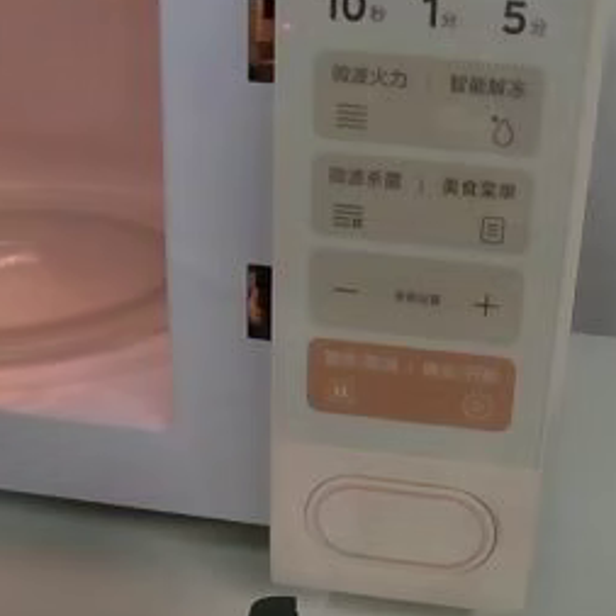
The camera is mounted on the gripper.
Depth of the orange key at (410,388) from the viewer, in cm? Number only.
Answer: 27.1
